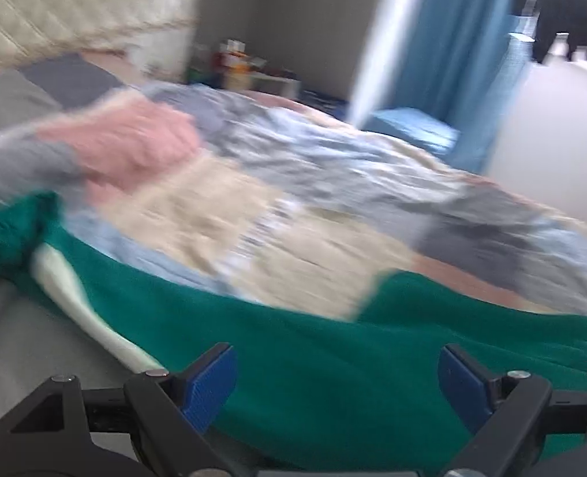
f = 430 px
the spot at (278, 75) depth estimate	149.0 cm
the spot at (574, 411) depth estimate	7.6 cm
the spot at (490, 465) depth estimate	5.9 cm
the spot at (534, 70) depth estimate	189.9 cm
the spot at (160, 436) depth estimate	7.3 cm
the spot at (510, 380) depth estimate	9.3 cm
